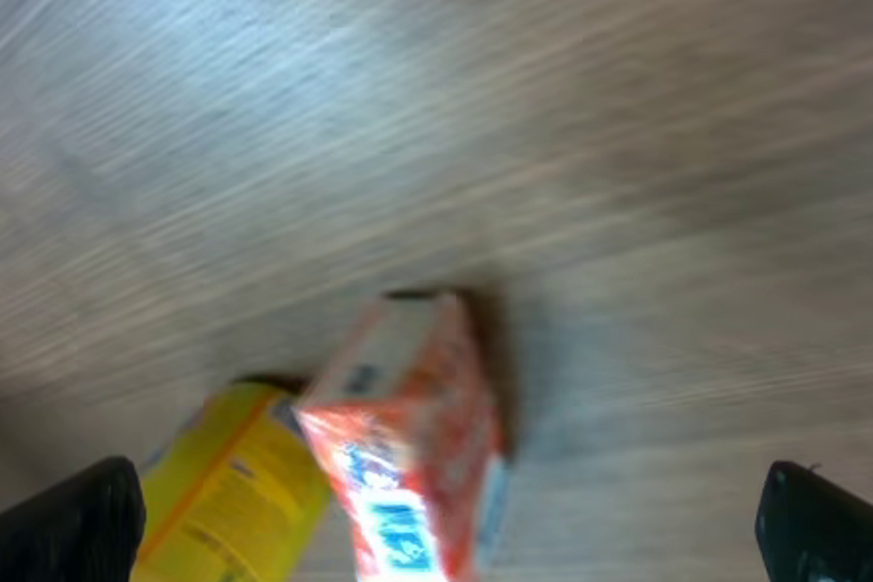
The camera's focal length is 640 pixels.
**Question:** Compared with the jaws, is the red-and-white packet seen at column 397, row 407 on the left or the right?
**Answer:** Left

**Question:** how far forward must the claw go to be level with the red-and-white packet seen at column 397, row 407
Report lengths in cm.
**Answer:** About 4.7cm

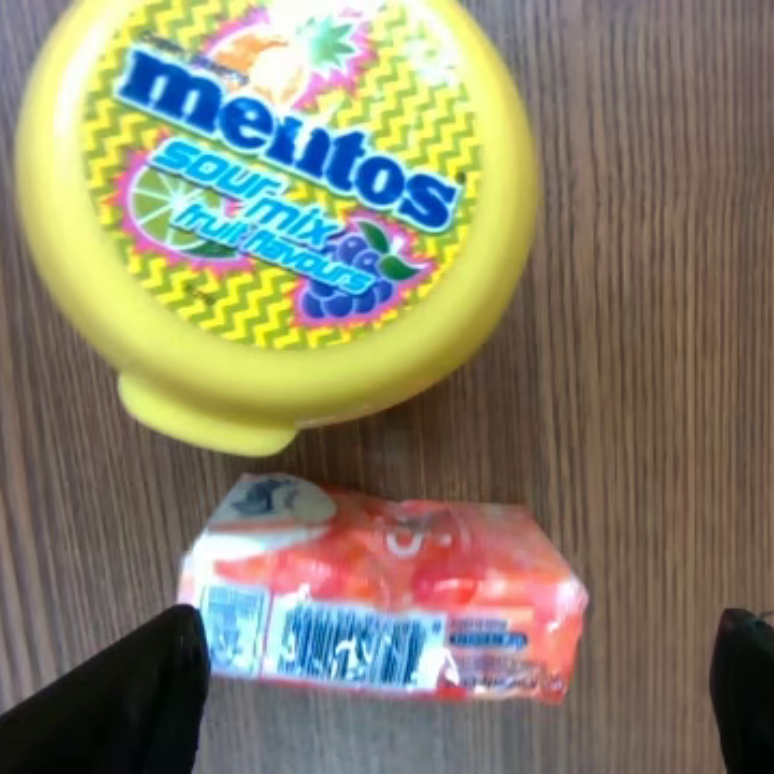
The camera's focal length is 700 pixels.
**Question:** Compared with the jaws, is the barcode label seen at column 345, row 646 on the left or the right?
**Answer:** Left

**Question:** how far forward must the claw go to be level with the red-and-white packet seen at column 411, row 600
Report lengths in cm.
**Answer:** About 2.5cm

